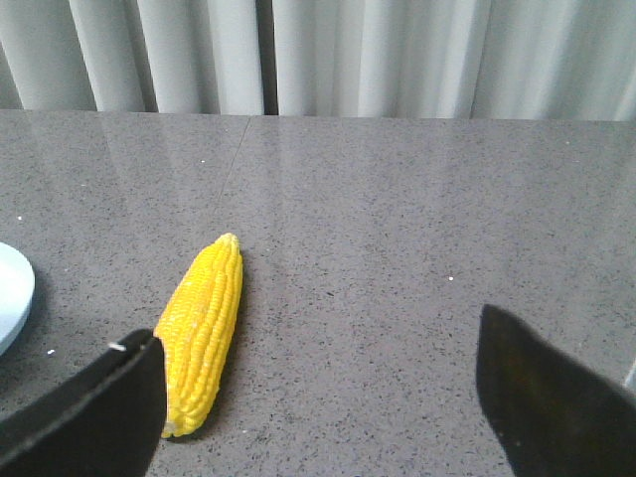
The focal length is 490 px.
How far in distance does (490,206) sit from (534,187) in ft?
0.224

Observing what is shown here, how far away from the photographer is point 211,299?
0.344 m

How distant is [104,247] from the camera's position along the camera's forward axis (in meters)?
0.457

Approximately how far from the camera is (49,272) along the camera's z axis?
429mm

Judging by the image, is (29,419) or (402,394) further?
(402,394)

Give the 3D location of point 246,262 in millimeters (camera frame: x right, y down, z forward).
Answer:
(-62, 32, 442)

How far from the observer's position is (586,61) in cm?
65.8

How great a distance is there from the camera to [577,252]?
17.82 inches

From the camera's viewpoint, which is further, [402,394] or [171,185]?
[171,185]

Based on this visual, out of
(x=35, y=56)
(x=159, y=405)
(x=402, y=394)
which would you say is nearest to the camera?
(x=159, y=405)

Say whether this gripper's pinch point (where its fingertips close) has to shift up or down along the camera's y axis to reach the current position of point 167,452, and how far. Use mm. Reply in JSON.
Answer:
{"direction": "down", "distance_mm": 105}

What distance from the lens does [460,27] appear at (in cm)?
62.8

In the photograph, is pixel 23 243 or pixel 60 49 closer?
pixel 23 243

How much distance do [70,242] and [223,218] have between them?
14.3 cm

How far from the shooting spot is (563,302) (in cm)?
40.2

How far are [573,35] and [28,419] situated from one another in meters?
0.728

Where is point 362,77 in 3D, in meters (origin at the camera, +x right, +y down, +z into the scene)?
(0.065, -0.207, 0.676)

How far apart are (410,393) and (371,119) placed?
0.444 metres

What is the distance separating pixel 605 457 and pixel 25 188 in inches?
23.48

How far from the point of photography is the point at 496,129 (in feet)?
2.175

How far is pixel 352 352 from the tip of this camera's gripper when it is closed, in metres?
0.252

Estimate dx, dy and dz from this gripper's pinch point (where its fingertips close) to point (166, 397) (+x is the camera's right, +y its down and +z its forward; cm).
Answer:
(-3.8, 0.8, 0.0)

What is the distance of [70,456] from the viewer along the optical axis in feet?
0.247

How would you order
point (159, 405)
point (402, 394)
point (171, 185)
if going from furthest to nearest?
point (171, 185)
point (402, 394)
point (159, 405)

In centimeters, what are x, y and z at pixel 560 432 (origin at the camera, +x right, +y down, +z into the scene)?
(4.1, 3.5, 8.3)

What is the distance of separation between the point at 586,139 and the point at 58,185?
645 mm

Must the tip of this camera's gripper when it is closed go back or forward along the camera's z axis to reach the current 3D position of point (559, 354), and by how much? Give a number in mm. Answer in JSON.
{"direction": "back", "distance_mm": 23}
